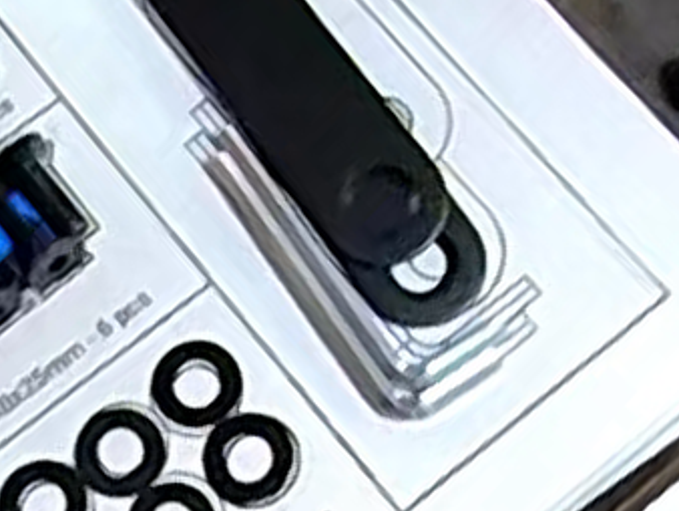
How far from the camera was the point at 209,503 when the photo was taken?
0.311 metres

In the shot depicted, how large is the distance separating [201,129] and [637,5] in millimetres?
142

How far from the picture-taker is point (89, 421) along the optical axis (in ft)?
1.040

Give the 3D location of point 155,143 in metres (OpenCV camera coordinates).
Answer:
(-0.043, -0.026, 0.335)

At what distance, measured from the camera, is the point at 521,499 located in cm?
31.3

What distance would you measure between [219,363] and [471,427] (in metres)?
0.057

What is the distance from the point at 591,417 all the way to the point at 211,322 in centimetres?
8.6

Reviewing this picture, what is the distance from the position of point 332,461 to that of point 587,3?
165 millimetres

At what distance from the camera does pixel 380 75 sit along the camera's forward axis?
33.8 centimetres

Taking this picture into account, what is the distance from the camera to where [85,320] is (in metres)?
0.324

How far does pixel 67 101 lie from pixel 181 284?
2.12 inches

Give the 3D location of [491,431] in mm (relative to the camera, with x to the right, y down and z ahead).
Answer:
(33, 38, 315)

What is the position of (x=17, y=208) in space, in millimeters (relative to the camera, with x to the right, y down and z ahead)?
(-73, -11, 322)

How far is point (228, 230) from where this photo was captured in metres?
0.328

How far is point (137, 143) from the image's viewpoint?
335 millimetres

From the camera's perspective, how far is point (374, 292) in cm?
32.3

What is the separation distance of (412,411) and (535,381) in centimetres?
2.8

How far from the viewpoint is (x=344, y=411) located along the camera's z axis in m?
0.317
